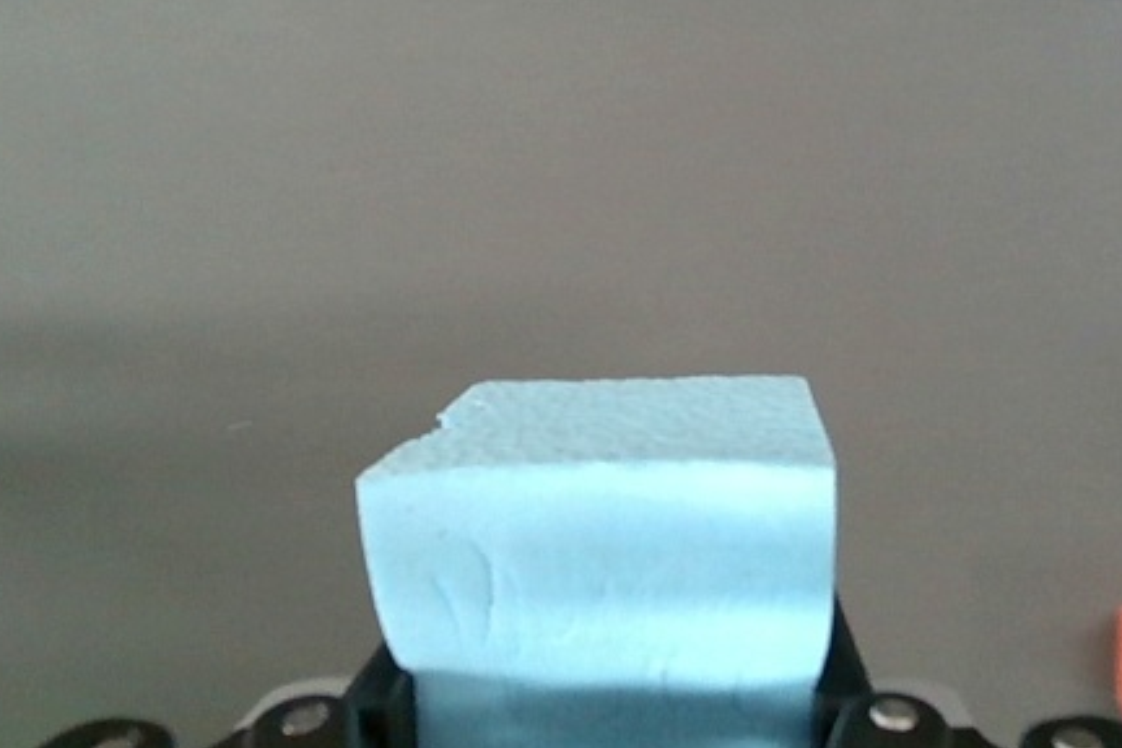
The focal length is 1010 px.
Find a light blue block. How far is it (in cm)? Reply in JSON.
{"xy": [601, 557], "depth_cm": 12.2}
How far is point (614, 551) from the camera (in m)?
0.122
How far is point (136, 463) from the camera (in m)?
0.624
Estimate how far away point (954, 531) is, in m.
0.575
